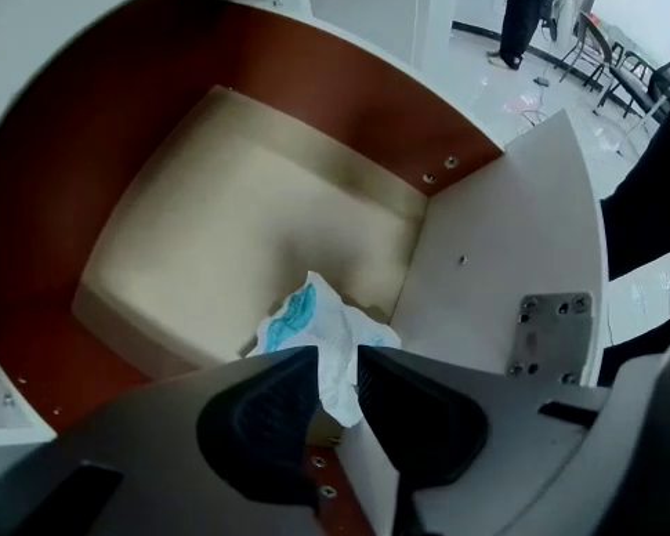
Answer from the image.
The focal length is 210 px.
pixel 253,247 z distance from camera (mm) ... 182
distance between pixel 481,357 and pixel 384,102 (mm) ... 190
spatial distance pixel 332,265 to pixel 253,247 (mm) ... 75
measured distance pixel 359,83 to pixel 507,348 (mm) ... 200
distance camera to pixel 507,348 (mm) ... 88
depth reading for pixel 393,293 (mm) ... 208
